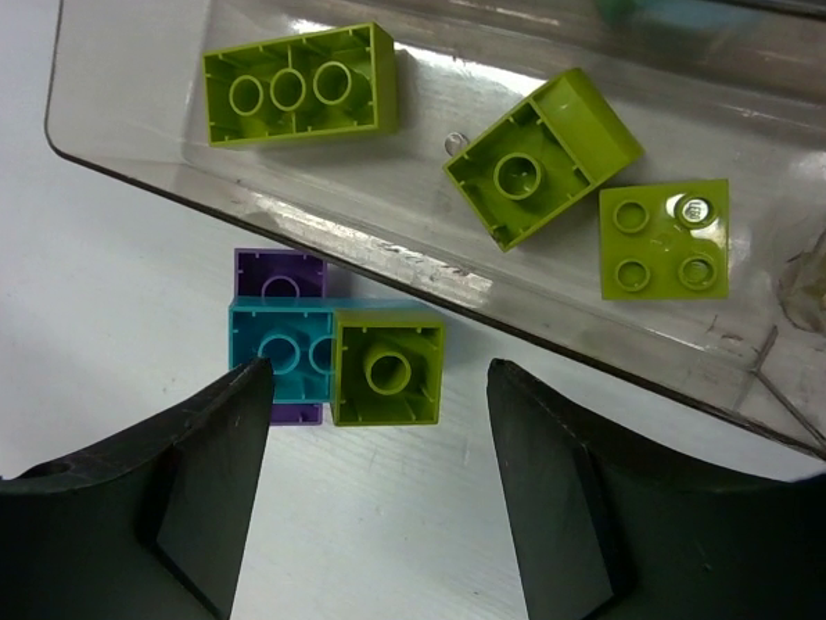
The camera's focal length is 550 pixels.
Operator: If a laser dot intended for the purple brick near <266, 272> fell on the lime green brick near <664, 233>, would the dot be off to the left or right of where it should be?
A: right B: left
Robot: A
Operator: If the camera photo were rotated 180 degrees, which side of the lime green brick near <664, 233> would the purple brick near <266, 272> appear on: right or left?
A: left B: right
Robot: B
